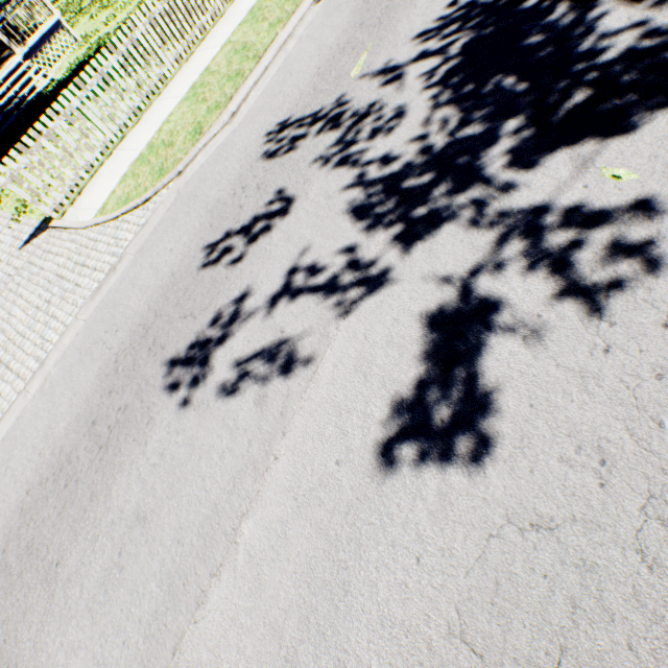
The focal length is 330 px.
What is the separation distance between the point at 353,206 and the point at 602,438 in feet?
11.4

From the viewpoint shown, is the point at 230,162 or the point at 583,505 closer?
the point at 583,505

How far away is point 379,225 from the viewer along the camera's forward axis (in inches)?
156

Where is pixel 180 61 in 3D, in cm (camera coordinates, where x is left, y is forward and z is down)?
(406, 880, -720)

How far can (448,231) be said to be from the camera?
3.58m

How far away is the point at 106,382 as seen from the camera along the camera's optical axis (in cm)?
462

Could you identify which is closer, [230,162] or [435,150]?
[435,150]

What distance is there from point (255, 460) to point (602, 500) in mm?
2797

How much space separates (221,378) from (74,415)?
95.7 inches

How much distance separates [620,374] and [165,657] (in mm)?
4364

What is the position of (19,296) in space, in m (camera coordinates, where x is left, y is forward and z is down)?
(6.34, 6.73, -0.75)

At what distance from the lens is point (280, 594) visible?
2727 millimetres

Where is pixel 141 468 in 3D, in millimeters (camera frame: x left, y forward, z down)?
(2185, 3789, 1522)

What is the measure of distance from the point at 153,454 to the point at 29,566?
1.91 m

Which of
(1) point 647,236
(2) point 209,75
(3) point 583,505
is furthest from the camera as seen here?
(2) point 209,75

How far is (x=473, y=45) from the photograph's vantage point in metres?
4.71

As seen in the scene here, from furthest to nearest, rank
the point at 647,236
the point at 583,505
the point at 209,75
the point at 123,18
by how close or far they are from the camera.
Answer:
the point at 123,18 → the point at 209,75 → the point at 647,236 → the point at 583,505

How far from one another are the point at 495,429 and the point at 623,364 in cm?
105

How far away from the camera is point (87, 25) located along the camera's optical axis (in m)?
16.7

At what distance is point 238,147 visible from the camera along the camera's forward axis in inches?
235

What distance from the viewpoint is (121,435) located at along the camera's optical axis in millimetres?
4105

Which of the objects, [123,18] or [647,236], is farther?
[123,18]

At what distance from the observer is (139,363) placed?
179 inches
